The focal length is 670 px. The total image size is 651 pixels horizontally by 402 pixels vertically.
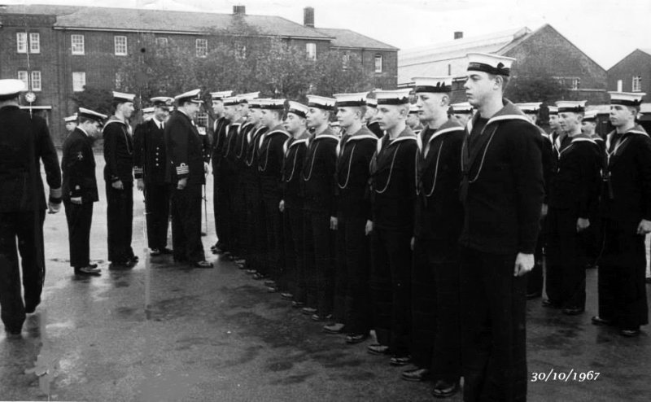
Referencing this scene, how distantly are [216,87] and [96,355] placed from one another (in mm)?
23500

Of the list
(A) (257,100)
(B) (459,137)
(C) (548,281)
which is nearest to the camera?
(B) (459,137)

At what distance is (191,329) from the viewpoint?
6828 mm

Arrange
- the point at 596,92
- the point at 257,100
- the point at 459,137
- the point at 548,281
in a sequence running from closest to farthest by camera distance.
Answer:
the point at 459,137 → the point at 548,281 → the point at 257,100 → the point at 596,92

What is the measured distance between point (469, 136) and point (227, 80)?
77.3 ft

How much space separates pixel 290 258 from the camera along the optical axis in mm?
8062

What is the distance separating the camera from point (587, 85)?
37.1 metres

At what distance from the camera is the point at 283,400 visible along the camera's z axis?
16.1 ft

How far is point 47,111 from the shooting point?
10.5 m

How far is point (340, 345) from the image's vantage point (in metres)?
6.34

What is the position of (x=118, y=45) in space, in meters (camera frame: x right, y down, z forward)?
(-5.09, -3.83, 16.36)

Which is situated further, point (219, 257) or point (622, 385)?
point (219, 257)

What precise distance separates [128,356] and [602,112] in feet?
32.6

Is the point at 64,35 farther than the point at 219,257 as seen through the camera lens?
No

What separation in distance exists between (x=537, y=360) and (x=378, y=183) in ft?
6.96

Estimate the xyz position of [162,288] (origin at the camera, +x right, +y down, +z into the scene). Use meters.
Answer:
(-2.13, 1.14, 8.71)

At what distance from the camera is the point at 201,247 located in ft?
32.9

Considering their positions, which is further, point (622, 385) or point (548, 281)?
point (548, 281)

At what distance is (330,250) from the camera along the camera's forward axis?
23.5ft

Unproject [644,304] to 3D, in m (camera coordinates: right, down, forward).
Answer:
(3.27, 1.06, 6.82)

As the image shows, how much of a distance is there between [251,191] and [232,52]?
59.7ft

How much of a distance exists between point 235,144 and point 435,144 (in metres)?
5.24

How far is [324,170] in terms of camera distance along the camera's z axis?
7.11m
